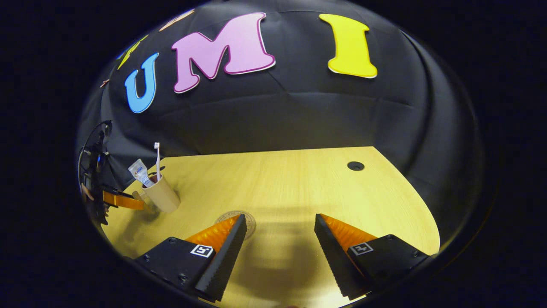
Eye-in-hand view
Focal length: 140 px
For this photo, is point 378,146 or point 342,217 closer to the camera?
point 342,217
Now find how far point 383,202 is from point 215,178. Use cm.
44.6
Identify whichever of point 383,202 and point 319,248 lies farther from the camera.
point 383,202
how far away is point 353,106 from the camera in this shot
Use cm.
36.2
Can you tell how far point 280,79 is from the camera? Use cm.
34.1
